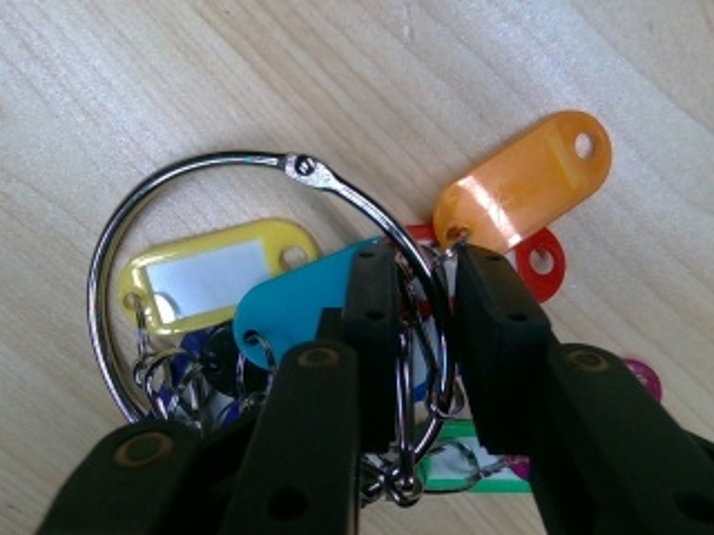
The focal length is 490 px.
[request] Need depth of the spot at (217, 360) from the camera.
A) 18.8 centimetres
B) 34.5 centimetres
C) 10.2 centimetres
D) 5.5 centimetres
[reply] C
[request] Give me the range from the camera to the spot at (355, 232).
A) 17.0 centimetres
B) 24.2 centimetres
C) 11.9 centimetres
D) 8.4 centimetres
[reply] C
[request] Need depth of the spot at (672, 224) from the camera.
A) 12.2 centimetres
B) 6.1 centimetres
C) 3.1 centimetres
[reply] A
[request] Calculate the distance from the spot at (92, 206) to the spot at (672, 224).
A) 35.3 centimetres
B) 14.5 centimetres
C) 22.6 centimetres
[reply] B
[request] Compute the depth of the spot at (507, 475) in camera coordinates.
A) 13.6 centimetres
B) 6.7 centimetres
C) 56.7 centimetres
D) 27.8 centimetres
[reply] A
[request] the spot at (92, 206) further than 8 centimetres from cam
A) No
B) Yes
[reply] B
